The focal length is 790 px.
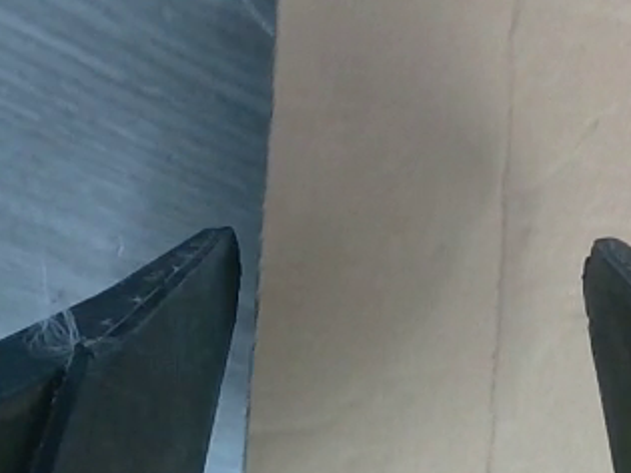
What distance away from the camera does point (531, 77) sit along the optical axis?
0.616ft

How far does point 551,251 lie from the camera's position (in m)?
0.201

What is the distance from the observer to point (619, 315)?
120 millimetres

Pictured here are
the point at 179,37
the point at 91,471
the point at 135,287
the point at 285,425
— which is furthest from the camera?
the point at 285,425

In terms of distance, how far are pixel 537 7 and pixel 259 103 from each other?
7.2 centimetres

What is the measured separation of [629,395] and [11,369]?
84mm

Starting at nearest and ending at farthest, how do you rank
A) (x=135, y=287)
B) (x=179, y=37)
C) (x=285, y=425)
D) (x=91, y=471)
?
(x=91, y=471), (x=135, y=287), (x=179, y=37), (x=285, y=425)

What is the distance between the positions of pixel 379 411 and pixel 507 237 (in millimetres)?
54

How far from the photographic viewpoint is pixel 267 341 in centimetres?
18.8

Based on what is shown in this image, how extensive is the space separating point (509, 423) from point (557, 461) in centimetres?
2.0

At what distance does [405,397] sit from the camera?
0.200 metres

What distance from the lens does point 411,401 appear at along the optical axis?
0.660ft

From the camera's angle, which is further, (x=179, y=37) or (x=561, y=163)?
(x=561, y=163)

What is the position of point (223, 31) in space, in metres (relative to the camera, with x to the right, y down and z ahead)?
(-0.020, -0.046, 0.175)

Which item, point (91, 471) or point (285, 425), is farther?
point (285, 425)

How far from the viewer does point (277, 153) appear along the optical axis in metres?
0.180

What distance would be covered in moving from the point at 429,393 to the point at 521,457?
0.113 ft

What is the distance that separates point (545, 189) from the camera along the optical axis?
196 mm

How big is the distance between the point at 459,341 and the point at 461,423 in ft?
0.073

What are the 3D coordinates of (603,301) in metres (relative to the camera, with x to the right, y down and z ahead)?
(0.049, 0.011, 0.130)

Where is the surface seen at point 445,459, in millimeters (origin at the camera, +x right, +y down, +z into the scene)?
(34, 58, 207)

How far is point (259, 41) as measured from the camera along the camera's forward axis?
178mm
